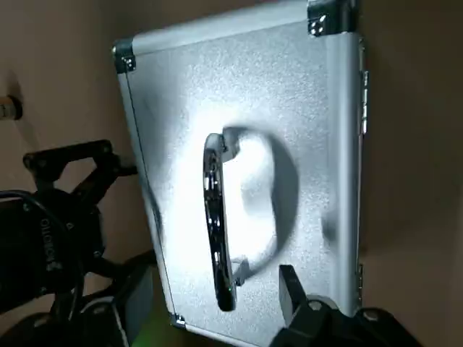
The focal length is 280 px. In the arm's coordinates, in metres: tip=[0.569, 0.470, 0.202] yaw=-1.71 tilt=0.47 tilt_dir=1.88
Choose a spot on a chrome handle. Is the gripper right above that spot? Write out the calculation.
Chrome handle: at (215, 225)
Where the gripper would land: (218, 270)
Gap right in the picture ≈ -0.001 m
Gap up in the picture ≈ 0.028 m
Picture right, in the arm's axes = (cos(yaw), sin(yaw)) = (cos(-1.71), sin(-1.71)) = (-0.139, -0.990)
Picture up, in the arm's axes = (-sin(yaw), cos(yaw)) = (0.990, -0.139)
Move = gap right * picture right + gap up * picture up = -0.001 * (-0.139, -0.990) + 0.028 * (0.990, -0.139) = (0.028, -0.003) m
Goal = tip + move = (0.569, 0.470) + (0.028, -0.003) = (0.597, 0.467) m
Distance to move = sqrt(0.028^2 + (-0.003)^2) = 0.028 m
Lined up (within 0.02 m)? 0.028 >= 0.02, so no
